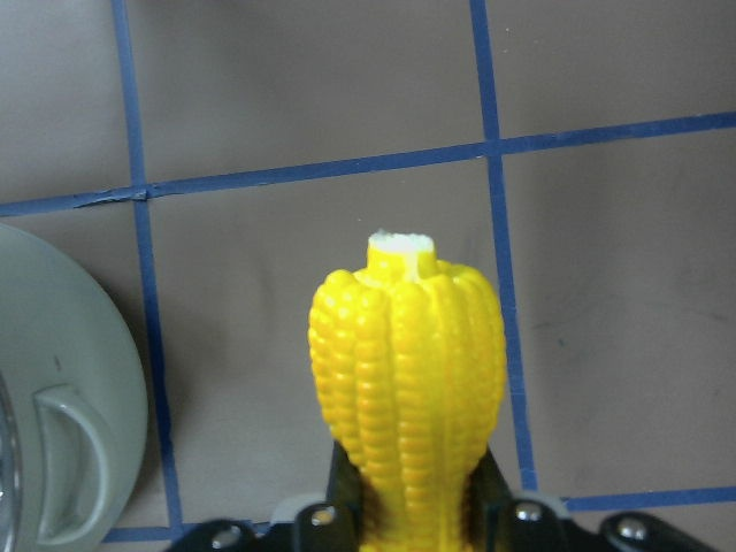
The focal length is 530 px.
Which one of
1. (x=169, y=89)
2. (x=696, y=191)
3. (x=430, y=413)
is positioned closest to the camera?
(x=430, y=413)

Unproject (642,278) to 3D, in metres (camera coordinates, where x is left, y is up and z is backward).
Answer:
(-0.173, -0.002, -0.340)

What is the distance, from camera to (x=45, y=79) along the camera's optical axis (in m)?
0.37

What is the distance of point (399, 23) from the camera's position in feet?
1.14

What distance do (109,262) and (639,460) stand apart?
1.236 feet

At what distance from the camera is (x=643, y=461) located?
1.127 ft

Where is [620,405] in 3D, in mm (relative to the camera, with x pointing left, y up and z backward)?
(-161, -83, -344)

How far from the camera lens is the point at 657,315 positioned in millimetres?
340

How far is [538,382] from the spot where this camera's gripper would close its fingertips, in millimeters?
212

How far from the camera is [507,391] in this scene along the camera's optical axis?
35.0cm

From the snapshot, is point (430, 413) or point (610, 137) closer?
point (430, 413)

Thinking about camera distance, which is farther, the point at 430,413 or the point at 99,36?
the point at 99,36

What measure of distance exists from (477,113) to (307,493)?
27.7 centimetres

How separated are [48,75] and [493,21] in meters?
0.30

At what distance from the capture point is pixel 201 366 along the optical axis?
1.203 ft

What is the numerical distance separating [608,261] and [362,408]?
26.5 cm

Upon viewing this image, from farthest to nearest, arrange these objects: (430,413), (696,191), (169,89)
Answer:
(169,89) > (696,191) > (430,413)

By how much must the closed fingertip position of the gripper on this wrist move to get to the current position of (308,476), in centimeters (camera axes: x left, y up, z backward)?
(5.4, -7.8, -20.3)

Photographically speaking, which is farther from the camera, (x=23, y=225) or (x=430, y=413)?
(x=23, y=225)

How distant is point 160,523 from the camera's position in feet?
1.23

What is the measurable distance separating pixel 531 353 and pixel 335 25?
250 mm

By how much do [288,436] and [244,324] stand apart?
0.267 feet

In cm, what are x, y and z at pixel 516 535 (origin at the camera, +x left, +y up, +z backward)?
(-2.9, -5.1, -10.4)

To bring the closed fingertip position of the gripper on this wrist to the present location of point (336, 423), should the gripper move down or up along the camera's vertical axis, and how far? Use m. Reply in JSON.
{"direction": "up", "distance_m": 0.020}

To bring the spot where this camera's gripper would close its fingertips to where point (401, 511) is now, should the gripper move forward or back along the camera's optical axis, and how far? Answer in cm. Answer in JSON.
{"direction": "back", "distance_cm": 2.9}

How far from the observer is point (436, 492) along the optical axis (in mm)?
124

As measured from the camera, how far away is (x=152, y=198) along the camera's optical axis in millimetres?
365
